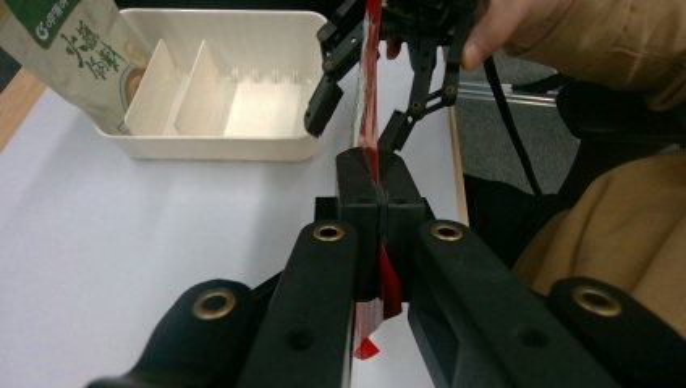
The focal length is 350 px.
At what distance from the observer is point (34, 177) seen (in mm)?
375

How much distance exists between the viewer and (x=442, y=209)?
0.365 meters

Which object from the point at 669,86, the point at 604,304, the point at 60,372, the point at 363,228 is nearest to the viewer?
the point at 604,304

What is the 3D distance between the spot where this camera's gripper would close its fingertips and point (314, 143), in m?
0.263

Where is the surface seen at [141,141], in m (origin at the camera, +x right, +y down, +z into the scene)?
(-0.199, -0.052, 0.345)

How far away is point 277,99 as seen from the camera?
0.433m

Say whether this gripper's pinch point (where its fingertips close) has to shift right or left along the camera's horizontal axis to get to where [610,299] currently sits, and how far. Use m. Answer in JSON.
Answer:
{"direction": "right", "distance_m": 0.042}

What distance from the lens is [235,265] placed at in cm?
33.0

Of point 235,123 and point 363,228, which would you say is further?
point 235,123

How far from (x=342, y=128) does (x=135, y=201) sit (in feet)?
0.778

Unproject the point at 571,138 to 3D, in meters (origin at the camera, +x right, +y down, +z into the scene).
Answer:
(0.804, -0.197, 1.224)

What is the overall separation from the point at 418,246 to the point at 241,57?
1.337 feet

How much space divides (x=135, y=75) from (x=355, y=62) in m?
0.271

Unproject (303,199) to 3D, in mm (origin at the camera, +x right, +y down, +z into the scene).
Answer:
(-41, 6, 367)

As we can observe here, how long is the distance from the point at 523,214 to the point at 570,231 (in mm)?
109

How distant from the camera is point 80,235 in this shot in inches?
13.48

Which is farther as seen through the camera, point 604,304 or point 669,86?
point 669,86

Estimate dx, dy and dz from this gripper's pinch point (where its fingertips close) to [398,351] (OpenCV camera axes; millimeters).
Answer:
(43, 138, 188)

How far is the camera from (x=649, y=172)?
1.065ft

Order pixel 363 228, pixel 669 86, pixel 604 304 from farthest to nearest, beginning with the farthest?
pixel 669 86
pixel 363 228
pixel 604 304

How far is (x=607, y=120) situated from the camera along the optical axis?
389mm

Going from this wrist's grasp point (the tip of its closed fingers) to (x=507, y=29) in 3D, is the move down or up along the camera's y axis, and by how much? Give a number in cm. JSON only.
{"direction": "up", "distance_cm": 10.5}

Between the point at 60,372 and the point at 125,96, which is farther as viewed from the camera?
the point at 125,96

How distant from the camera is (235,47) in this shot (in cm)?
40.8

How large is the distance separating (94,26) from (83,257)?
0.732 ft

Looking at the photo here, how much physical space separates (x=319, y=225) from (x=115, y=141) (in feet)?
1.146

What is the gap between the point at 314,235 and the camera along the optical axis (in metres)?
0.078
